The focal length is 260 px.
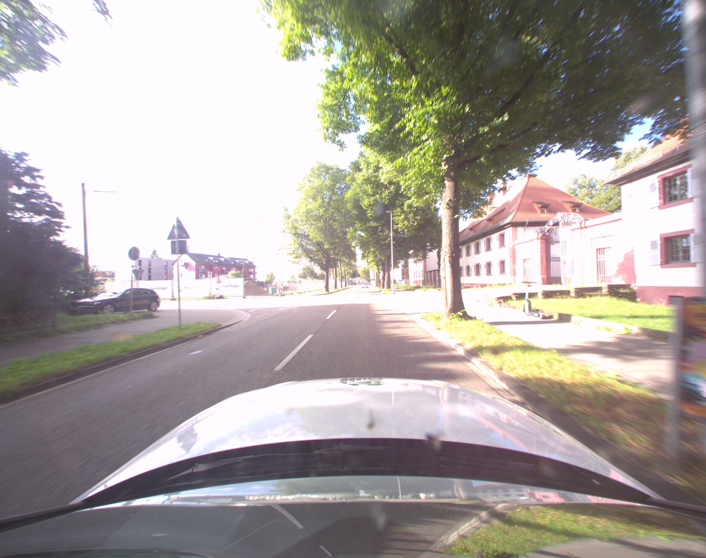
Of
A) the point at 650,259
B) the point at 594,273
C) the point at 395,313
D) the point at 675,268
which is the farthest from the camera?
the point at 594,273

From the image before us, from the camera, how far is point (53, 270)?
27.8 feet

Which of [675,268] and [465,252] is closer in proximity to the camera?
[675,268]

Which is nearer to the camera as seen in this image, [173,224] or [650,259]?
[173,224]

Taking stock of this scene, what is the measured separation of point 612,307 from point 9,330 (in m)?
21.6

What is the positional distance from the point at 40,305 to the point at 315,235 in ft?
77.0

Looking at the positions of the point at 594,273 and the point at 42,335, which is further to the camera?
the point at 594,273

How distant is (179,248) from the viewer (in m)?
8.23

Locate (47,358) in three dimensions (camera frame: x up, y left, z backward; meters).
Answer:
(-1.60, 6.20, -5.28)

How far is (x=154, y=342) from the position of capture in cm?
667

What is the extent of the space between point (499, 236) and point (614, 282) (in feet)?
45.9

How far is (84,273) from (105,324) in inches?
136

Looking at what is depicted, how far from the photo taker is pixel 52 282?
880 centimetres

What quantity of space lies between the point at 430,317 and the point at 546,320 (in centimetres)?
361

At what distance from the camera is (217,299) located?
25.8m

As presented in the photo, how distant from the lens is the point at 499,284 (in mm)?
26273

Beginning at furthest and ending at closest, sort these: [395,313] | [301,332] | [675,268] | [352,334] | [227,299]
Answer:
[227,299]
[675,268]
[395,313]
[301,332]
[352,334]

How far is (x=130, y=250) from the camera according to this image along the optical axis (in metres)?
11.2

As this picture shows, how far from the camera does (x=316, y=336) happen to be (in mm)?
7121

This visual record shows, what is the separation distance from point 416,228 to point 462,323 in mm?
22848

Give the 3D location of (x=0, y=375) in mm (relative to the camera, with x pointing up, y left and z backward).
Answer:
(-1579, 5837, -4314)

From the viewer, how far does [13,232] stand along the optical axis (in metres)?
7.49

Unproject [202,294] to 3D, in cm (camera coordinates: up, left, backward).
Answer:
(-169, 1566, -2657)
